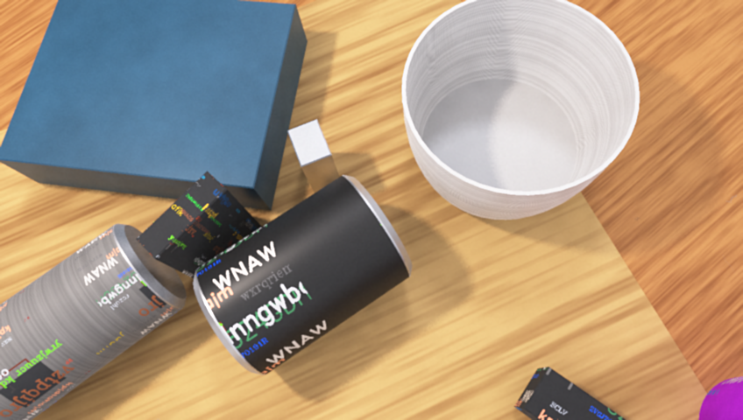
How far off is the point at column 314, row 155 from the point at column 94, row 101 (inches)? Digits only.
6.4

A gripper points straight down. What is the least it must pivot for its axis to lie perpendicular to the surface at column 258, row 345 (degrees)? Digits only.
46

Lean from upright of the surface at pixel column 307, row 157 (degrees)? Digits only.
89

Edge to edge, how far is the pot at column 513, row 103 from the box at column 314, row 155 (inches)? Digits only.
1.9

